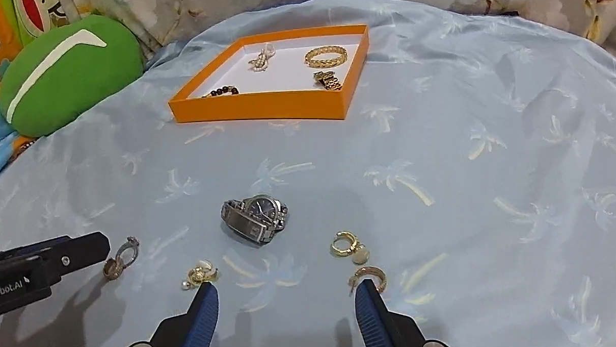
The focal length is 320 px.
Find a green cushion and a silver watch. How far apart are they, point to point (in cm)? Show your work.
Green cushion: pixel (68, 74), depth ≈ 48.3 cm
Silver watch: pixel (256, 217), depth ≈ 19.1 cm
Gap in the image plane ≈ 50.8 cm
Depth gap = 48.3 - 19.1 = 29.2 cm
Straight-line distance = √(gap in the image plane² + depth gap²) = √(50.8² + 29.2²) = 58.6 cm
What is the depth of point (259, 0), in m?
0.492
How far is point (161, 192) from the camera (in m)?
0.254
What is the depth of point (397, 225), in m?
0.180
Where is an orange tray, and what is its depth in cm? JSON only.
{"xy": [258, 108], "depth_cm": 30.1}
